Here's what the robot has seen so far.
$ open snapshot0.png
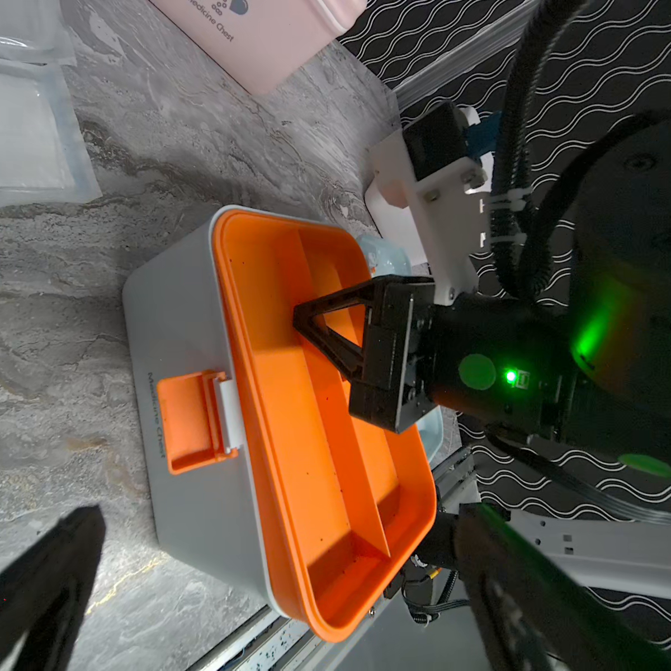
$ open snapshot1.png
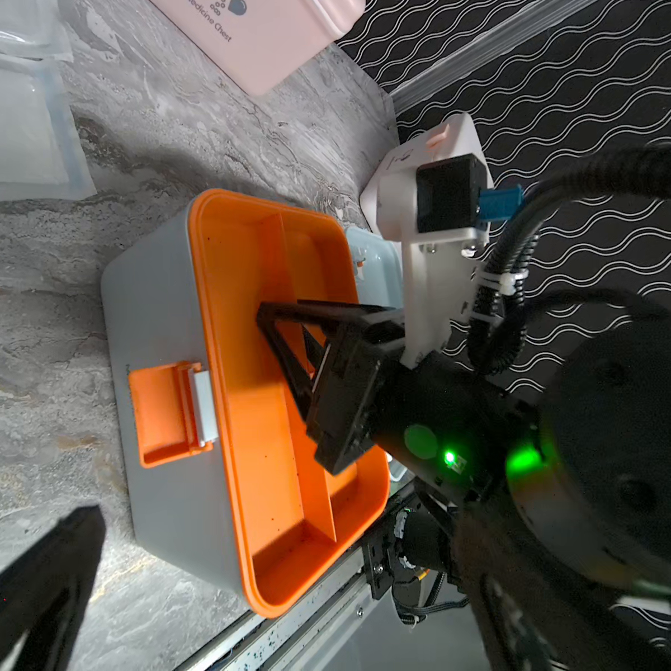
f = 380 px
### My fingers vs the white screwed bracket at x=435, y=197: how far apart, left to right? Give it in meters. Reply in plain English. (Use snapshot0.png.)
0.081 meters right.

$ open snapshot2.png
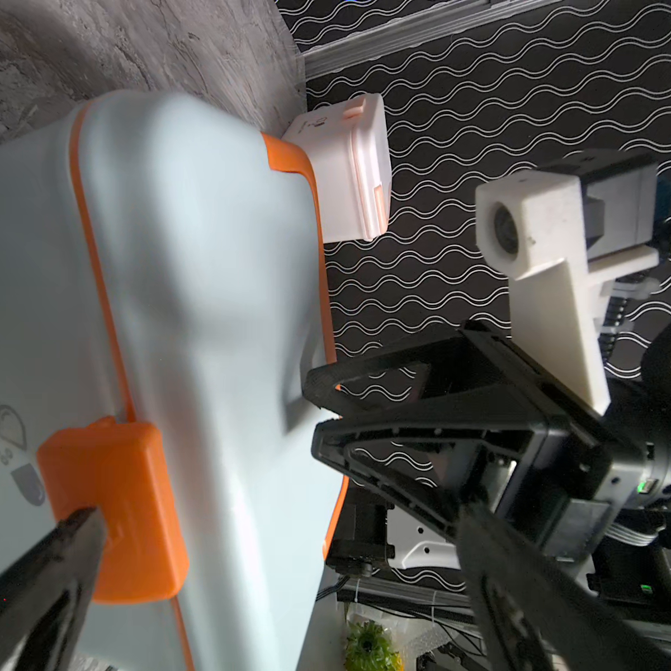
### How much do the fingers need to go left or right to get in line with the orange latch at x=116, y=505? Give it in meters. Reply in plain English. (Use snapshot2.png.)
I'd say 0.047 meters left.

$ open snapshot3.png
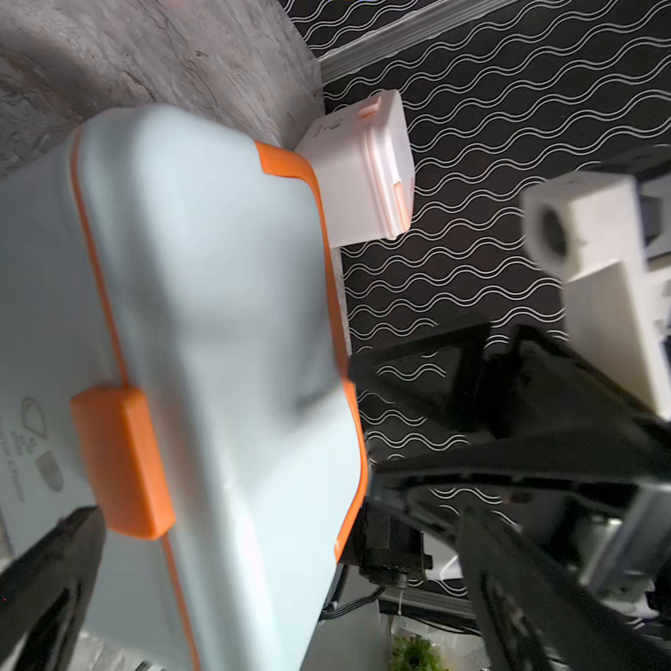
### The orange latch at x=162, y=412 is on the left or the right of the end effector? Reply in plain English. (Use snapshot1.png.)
Easy: left.

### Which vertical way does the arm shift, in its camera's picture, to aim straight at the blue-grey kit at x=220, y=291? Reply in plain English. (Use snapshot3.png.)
Up, in its own frame.

